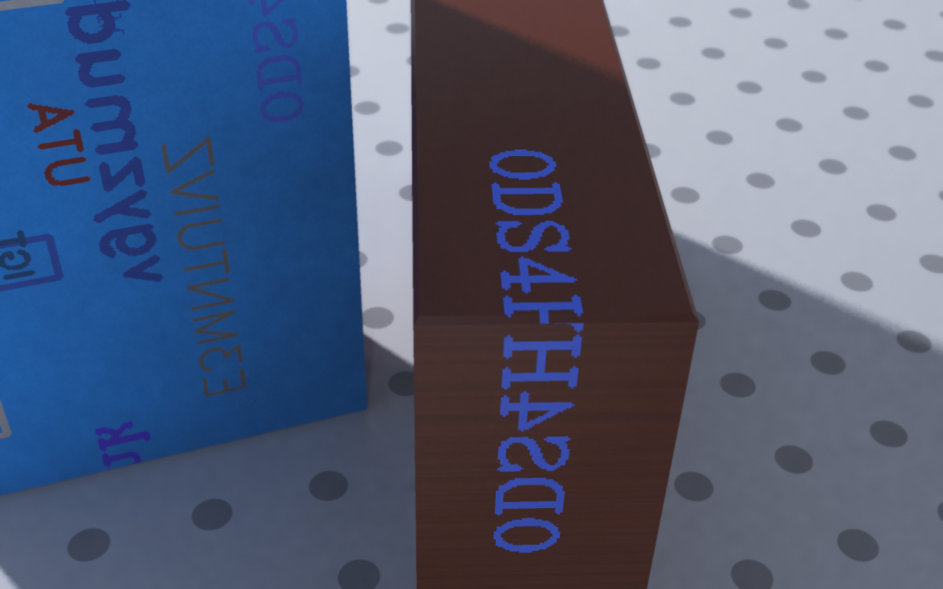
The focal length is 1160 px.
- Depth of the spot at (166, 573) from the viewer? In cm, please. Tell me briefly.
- 23.0 cm from the camera.
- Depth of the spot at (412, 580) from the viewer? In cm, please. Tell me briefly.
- 23.0 cm from the camera.
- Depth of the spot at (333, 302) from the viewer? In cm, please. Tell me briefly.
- 24.2 cm from the camera.
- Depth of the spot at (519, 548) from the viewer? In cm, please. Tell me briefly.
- 17.3 cm from the camera.
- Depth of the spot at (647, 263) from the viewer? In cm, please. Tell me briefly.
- 15.3 cm from the camera.
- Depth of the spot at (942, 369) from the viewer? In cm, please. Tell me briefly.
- 28.0 cm from the camera.
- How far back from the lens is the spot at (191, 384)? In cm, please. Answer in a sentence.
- It's 24.2 cm away.
